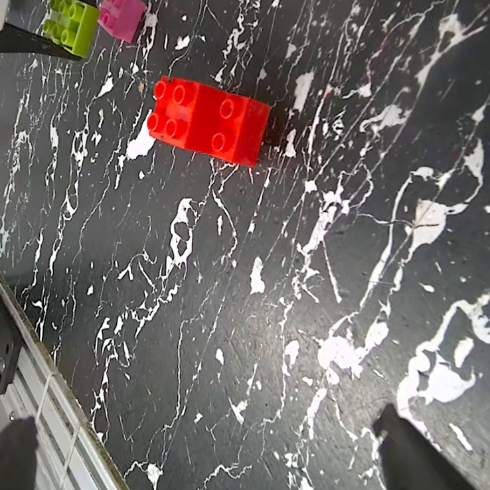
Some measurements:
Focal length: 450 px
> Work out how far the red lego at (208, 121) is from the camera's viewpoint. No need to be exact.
9 in
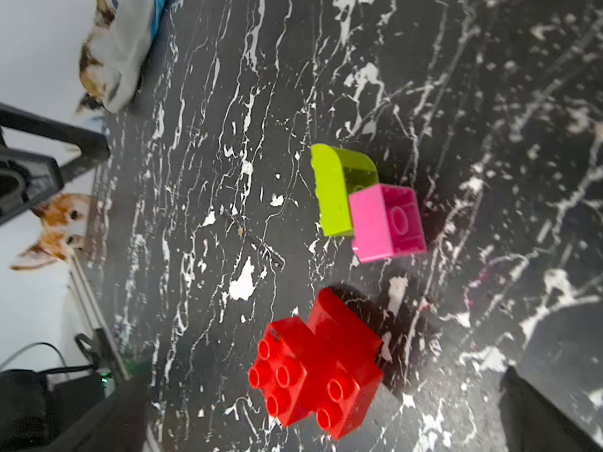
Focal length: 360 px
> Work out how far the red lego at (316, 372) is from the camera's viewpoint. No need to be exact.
6 in
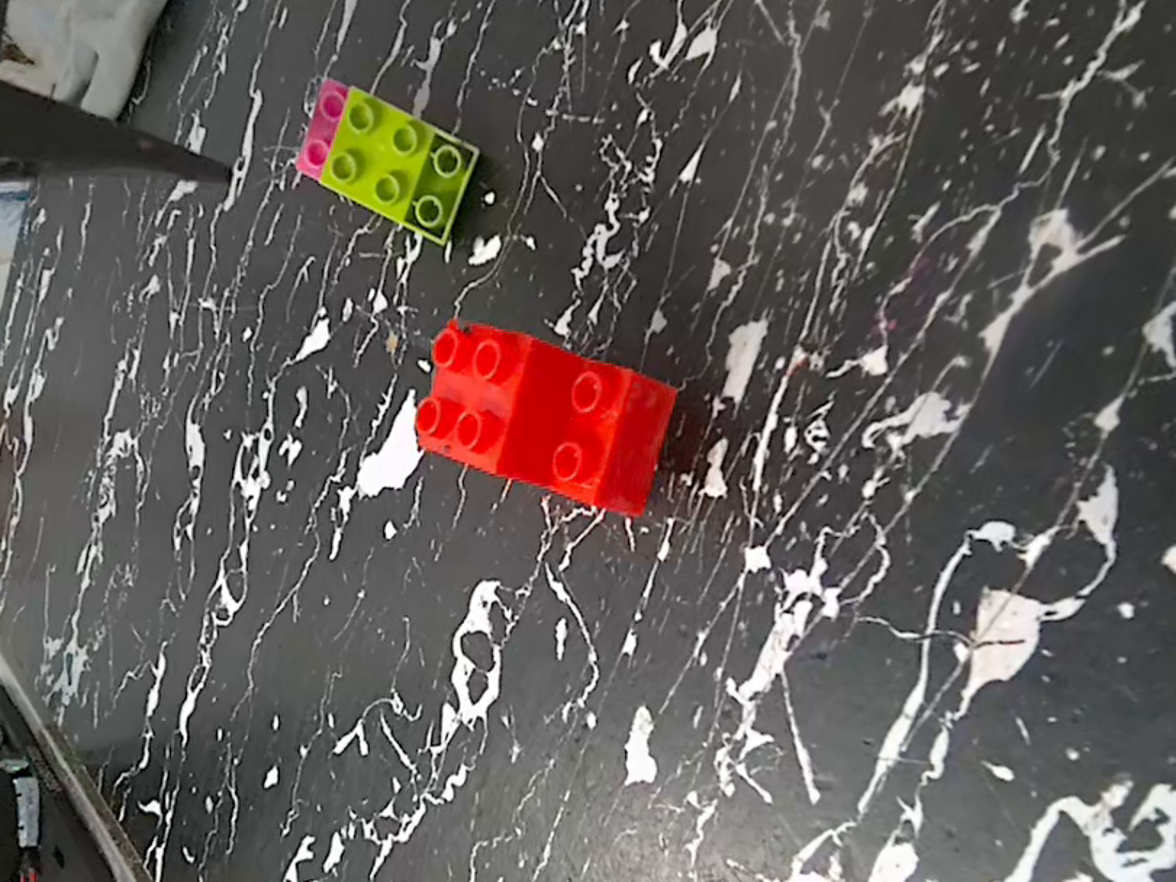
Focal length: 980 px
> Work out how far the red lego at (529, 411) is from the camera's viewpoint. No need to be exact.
9 in
